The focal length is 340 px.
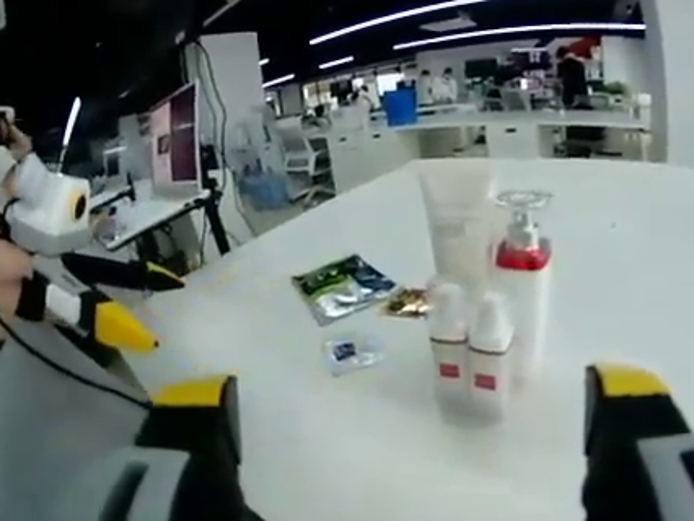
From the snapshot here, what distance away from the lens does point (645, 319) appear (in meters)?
0.258

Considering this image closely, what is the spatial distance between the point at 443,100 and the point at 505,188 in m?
4.483

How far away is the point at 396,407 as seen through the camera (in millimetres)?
278

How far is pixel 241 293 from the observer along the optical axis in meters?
0.537

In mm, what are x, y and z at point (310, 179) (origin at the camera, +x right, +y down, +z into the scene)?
(-406, -850, 3581)

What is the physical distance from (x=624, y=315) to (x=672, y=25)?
256.9 cm

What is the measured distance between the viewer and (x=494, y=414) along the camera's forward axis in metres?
0.230

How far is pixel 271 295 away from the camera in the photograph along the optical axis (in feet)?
1.681

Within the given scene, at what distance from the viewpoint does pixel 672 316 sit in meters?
0.242

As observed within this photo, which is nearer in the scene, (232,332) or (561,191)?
(232,332)

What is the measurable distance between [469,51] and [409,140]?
9.414ft

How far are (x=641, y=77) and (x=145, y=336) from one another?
5718mm

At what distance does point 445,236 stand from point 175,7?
0.601 metres

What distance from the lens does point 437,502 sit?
0.187 m

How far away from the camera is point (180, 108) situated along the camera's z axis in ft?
2.181

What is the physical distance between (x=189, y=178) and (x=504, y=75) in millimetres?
4766

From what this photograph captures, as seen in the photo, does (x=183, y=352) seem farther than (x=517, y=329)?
Yes

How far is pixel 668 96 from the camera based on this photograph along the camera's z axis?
1.348 meters

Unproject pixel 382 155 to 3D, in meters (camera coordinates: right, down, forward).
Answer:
(0.286, -0.896, 2.814)

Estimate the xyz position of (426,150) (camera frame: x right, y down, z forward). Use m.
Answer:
(0.733, -1.041, 3.054)

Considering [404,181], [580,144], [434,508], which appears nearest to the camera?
[434,508]

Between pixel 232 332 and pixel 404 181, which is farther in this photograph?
pixel 404 181

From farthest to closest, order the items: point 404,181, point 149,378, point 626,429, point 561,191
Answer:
point 404,181 → point 561,191 → point 149,378 → point 626,429
